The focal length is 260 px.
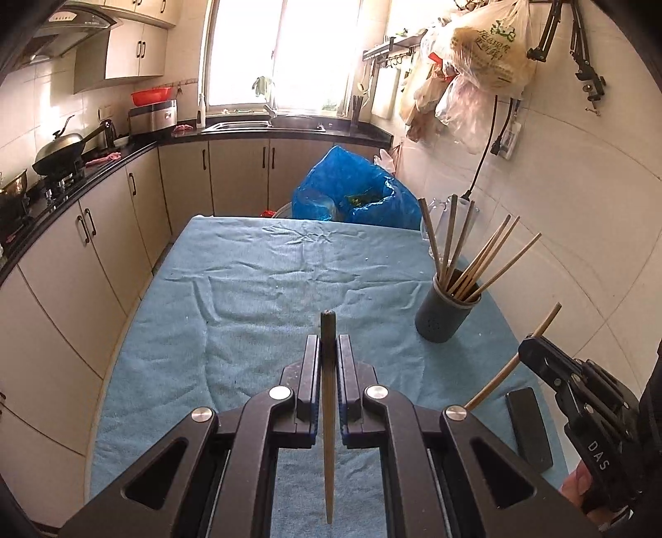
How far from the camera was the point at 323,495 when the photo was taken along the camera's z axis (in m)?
0.20

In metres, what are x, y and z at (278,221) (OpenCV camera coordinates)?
(-0.122, -0.134, 0.600)

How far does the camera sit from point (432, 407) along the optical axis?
11.71 inches

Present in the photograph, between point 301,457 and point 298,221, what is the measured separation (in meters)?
0.51

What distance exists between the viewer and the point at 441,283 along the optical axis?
34.5cm

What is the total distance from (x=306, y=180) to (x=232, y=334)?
0.57 meters

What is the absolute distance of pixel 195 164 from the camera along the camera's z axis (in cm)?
128.2

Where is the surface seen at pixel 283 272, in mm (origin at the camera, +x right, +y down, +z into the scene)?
(-83, -8, 467)

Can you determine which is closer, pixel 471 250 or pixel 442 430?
pixel 442 430

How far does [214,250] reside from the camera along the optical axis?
48.3 centimetres

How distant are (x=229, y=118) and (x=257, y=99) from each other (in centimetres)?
27.6

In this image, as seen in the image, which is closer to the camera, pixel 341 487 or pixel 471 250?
pixel 341 487

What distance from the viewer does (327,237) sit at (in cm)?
57.5

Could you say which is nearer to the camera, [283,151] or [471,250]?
[471,250]

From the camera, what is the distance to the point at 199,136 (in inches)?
46.33

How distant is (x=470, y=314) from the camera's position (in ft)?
1.47

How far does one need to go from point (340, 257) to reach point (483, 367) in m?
0.35

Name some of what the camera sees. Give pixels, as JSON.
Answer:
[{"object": "flat black slab", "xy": [529, 428]}]
